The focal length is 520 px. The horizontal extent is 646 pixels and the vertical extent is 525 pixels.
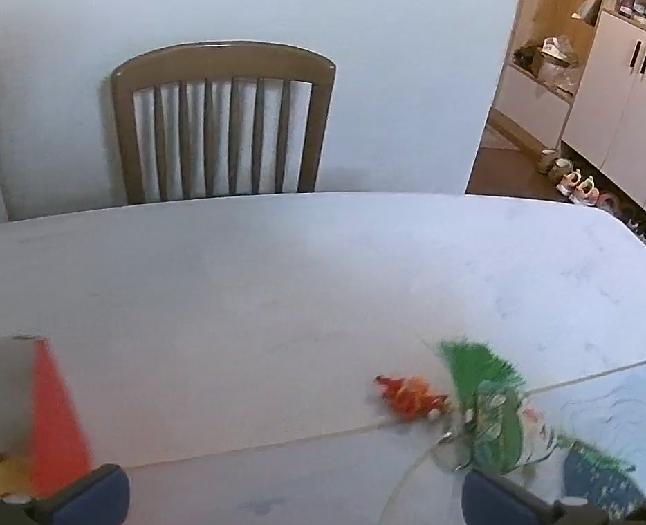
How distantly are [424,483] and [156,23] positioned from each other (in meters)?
1.01

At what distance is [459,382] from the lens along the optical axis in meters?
0.39

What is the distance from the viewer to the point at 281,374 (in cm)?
37.4

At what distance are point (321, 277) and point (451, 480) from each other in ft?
0.71

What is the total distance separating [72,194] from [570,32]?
8.652 feet

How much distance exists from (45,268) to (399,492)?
0.36 meters

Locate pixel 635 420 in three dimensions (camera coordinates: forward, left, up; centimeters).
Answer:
(38.2, -28.0, -12.8)

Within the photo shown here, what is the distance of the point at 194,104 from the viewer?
40.78 inches

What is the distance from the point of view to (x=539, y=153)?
8.568 feet

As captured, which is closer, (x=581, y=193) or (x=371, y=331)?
(x=371, y=331)

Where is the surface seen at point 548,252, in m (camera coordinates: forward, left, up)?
(0.564, -0.262, 0.020)

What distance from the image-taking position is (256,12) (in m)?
1.03

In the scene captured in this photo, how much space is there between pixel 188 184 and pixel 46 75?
1.344 feet

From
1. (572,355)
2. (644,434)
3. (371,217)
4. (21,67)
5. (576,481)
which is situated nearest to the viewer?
(576,481)

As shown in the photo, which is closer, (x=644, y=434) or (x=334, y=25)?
(x=644, y=434)

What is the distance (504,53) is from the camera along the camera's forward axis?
1270 mm

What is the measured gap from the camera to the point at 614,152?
2196 mm

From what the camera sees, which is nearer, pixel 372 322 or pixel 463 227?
pixel 372 322

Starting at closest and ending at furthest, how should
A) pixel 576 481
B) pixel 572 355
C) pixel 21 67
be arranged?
pixel 576 481 < pixel 572 355 < pixel 21 67

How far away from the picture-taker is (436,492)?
12.30 inches

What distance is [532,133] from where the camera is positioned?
2754 mm

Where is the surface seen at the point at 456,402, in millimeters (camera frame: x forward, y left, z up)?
(375, -103, -105)

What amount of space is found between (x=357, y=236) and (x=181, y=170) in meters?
0.68
